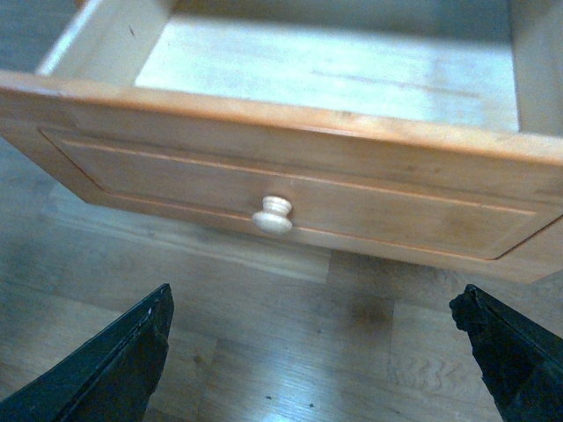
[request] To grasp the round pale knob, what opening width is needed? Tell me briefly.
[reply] I'd estimate 2.1 centimetres.
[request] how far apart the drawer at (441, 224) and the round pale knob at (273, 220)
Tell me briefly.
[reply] The distance is about 9.8 centimetres.
